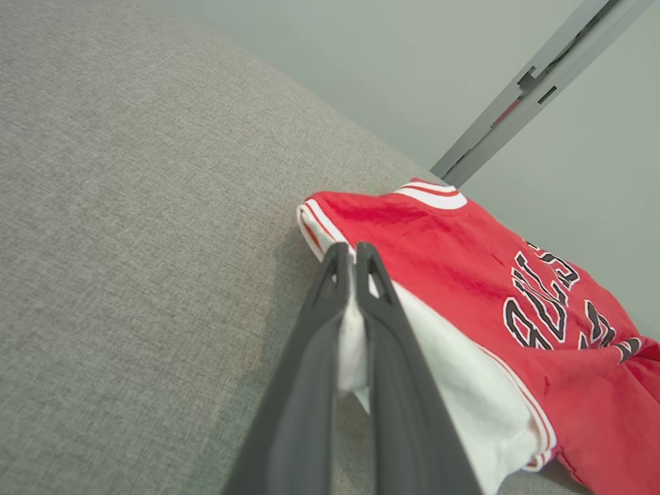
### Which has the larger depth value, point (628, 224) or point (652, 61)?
point (628, 224)

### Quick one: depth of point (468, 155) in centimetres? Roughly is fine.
67

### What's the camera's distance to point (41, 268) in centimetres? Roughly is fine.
13

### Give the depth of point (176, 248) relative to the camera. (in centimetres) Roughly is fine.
17

